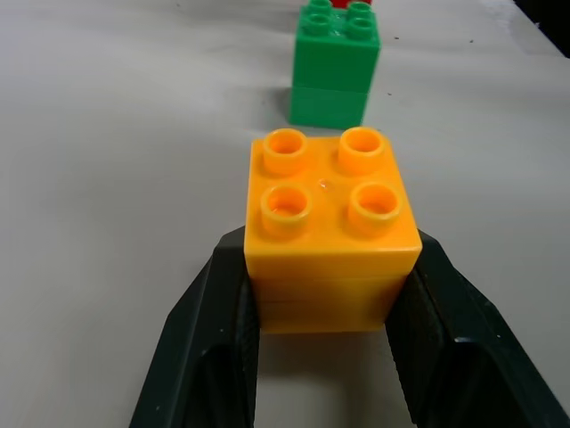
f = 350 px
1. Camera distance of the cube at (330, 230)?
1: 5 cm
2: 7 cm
2
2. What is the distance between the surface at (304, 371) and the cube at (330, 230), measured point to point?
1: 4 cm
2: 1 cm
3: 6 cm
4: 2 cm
1
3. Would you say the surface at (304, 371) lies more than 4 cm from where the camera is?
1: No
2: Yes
2
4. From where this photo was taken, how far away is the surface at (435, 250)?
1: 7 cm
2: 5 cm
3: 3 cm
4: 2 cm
1
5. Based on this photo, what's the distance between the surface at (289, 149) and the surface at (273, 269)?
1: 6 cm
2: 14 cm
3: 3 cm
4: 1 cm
3
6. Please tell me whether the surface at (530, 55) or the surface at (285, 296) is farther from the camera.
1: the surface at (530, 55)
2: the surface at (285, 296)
1
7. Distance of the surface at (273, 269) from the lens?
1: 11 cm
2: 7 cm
2
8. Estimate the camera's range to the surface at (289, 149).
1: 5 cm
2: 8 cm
2
